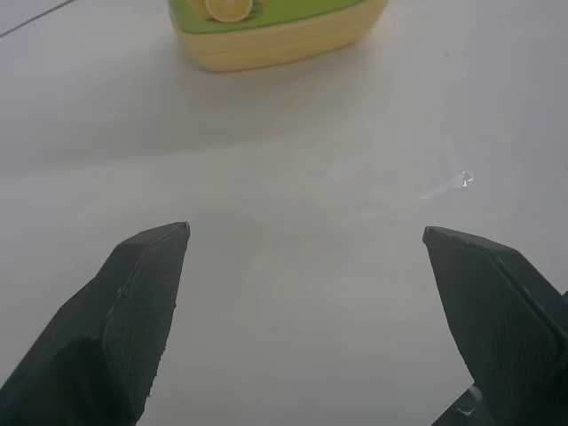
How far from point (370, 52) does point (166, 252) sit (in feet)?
0.801

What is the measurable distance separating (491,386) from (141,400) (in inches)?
2.74

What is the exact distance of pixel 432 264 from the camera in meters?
0.097

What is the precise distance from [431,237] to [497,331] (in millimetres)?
32

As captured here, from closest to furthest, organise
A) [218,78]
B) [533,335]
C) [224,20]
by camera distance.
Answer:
[533,335], [224,20], [218,78]

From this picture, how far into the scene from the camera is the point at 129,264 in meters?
0.068

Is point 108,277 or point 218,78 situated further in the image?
point 218,78

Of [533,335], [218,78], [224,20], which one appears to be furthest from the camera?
[218,78]

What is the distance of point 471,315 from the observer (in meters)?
0.077

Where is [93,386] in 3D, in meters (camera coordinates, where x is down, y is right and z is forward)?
(0.029, -0.032, 0.058)

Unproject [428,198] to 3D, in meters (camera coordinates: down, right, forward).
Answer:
(-0.009, 0.088, 0.211)

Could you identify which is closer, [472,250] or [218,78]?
[472,250]

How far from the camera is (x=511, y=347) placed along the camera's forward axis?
6.4cm

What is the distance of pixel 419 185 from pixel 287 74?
12.7cm

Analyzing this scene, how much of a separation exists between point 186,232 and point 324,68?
0.675ft

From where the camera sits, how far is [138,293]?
0.067 metres

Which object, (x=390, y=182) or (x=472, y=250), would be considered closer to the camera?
(x=472, y=250)

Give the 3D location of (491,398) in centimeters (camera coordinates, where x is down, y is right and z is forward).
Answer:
(3.7, 4.1, 6.8)

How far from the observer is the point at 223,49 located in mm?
224

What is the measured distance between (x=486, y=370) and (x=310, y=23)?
8.23 inches

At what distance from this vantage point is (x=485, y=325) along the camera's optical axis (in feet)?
0.235

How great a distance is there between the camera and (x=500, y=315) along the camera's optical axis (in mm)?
67

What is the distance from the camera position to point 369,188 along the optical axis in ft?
0.714
